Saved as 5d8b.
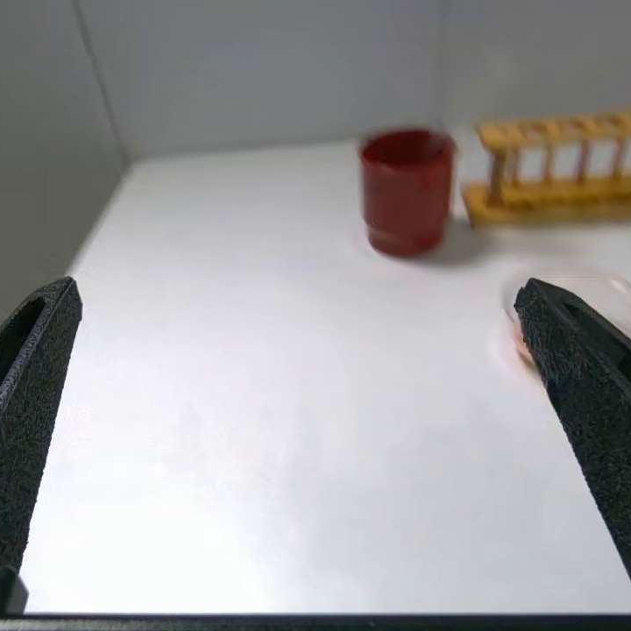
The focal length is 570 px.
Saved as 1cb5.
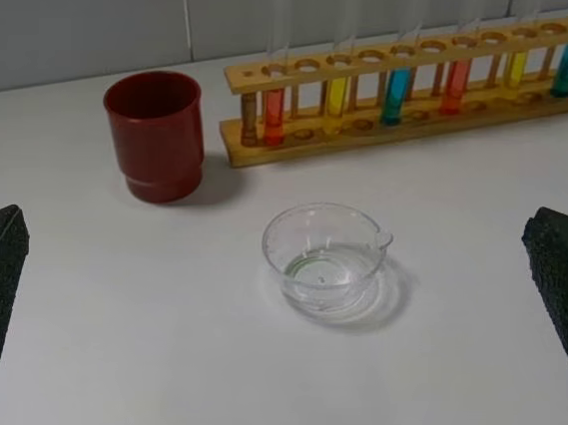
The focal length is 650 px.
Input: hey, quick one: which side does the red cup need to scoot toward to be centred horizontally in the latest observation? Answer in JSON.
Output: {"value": "right"}
